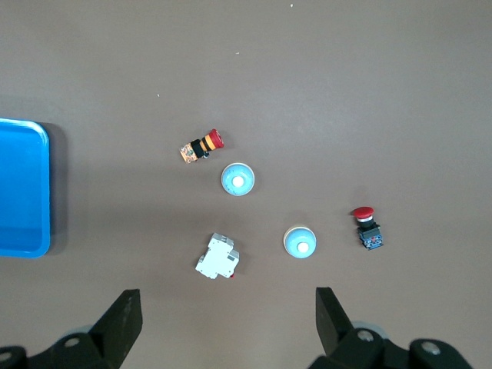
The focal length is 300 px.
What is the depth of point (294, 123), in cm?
56.5
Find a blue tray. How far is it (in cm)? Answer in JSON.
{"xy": [24, 142], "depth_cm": 56.7}
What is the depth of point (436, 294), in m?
0.616
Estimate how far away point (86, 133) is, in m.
0.567
